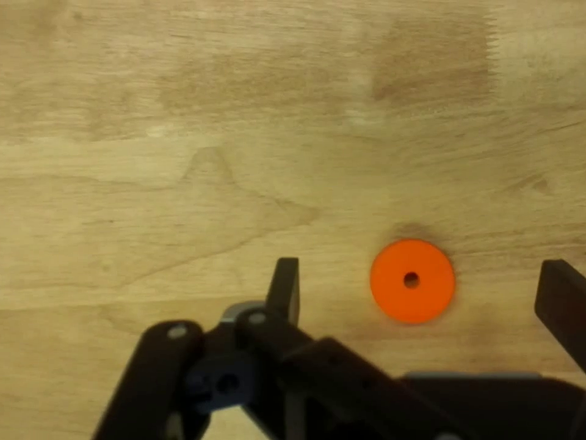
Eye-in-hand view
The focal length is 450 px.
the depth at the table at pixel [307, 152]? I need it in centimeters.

21.4 centimeters

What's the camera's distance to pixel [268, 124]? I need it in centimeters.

21.7 centimeters

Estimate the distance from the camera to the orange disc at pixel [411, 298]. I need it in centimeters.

19.7 centimeters

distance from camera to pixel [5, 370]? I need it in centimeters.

22.7 centimeters

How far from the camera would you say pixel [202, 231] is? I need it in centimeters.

21.8 centimeters

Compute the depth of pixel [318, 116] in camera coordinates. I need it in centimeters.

21.4 centimeters

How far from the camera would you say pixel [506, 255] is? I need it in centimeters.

19.8 centimeters

